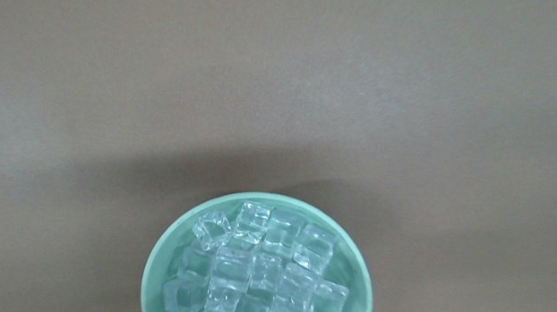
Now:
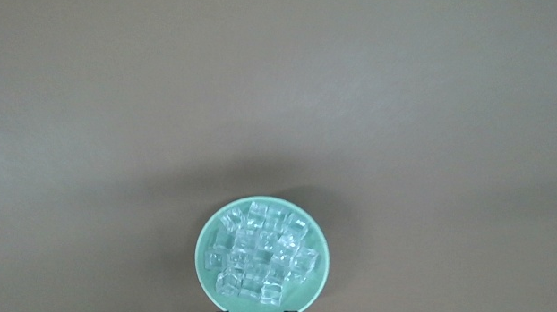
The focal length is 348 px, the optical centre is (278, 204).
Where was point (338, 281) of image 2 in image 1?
out of view
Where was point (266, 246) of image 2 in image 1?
[265, 279]
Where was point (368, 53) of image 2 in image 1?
out of view
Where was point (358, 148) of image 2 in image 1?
[417, 125]
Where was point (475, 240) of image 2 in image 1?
out of view
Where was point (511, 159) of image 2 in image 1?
out of view
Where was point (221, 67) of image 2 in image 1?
out of view
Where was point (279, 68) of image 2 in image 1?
out of view
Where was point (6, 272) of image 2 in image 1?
out of view
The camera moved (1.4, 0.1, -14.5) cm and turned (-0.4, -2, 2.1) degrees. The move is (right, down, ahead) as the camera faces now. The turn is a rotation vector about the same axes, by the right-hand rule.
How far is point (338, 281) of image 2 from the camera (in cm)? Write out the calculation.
Match in image 1: out of view, so can't triangulate
Depth ≈ 40.9 cm
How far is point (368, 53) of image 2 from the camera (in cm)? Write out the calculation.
Match in image 1: out of view, so can't triangulate
Depth ≈ 35.8 cm
